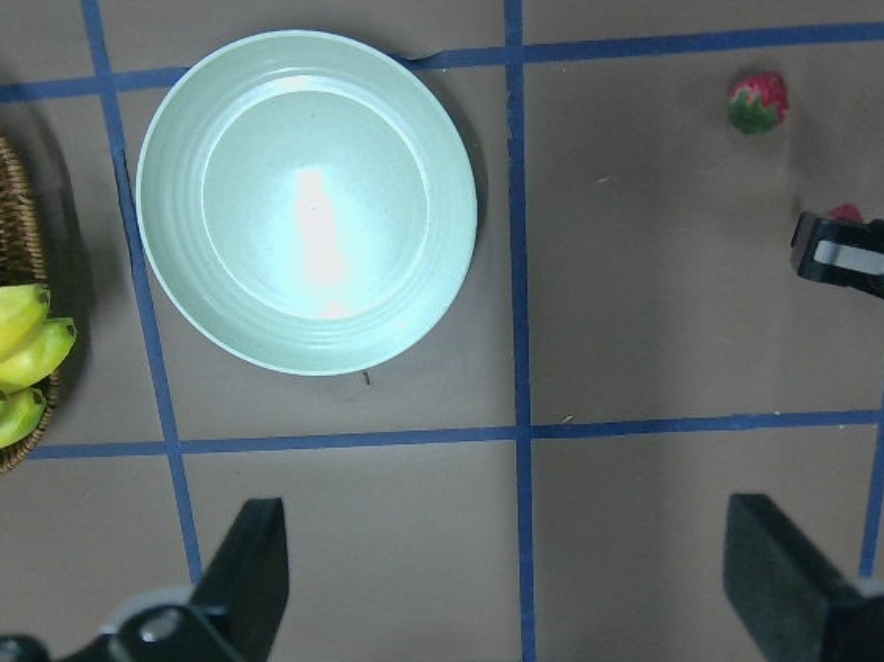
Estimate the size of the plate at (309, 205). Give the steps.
Actual span ≈ 19.6 cm
Edge pixels: (306, 32), (306, 373)
Span in the image = 373 - 32 = 341 px
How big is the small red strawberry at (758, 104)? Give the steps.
Actual span ≈ 3.1 cm
Edge pixels: (758, 74), (758, 132)
Span in the image = 132 - 74 = 58 px
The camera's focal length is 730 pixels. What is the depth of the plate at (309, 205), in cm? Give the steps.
Depth = focal length · actual span / span in the image = 730 · 19.6 / 341 = 42.0 cm
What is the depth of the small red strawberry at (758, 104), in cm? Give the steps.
Depth = focal length · actual span / span in the image = 730 · 3.1 / 58 = 39.0 cm
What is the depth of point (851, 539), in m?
0.508
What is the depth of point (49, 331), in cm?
40.3
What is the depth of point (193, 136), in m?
0.421
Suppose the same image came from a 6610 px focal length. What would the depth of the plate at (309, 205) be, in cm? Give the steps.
Depth = focal length · actual span / span in the image = 6610 · 19.6 / 341 = 379.9 cm
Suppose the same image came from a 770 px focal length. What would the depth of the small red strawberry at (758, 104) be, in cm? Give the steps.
Depth = focal length · actual span / span in the image = 770 · 3.1 / 58 = 41.2 cm
